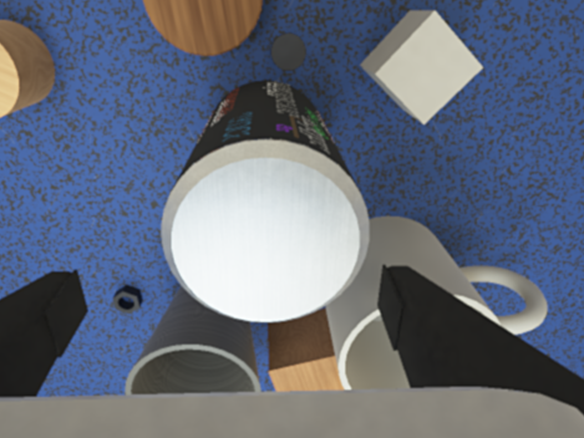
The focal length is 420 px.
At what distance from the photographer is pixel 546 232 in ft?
0.909

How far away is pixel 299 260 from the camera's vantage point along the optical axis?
132mm

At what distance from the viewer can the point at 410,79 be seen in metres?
0.194

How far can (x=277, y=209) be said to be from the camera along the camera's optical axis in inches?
4.88

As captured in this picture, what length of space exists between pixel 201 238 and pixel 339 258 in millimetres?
44

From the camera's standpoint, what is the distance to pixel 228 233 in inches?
4.98

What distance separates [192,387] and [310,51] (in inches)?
8.20

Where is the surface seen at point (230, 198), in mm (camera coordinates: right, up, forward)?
(-18, 6, 122)

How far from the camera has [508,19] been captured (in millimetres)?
218

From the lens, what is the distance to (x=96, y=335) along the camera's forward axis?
11.60 inches

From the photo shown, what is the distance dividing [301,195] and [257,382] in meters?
0.134

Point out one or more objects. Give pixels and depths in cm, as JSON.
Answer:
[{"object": "block", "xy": [421, 64], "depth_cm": 19.1}, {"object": "can", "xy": [265, 209], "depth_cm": 12.4}, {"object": "cup", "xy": [196, 365], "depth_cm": 27.0}, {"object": "coin", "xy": [288, 51], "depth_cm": 21.6}, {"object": "mug", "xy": [435, 264], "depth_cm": 21.8}]

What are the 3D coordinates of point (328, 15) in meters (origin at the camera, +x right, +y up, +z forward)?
(0.018, 0.103, 0.212)

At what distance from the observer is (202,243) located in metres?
0.128
